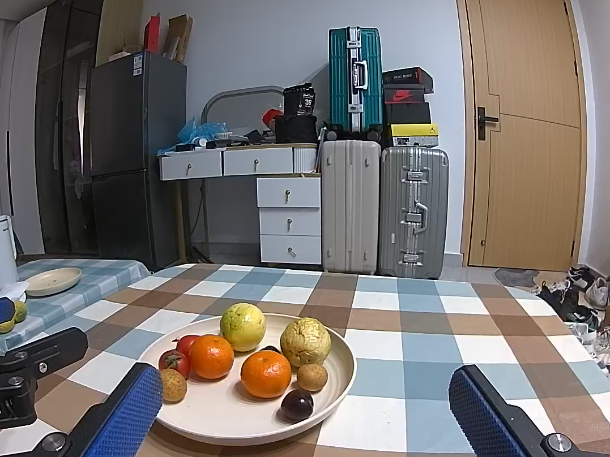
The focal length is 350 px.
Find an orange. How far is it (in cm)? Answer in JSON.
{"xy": [266, 377], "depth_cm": 26.5}
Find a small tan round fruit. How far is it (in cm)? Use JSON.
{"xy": [310, 375], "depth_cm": 27.6}
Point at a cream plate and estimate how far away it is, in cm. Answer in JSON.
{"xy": [219, 410], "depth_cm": 25.9}
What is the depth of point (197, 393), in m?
0.279
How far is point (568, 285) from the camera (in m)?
1.554
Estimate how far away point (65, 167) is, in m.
2.103
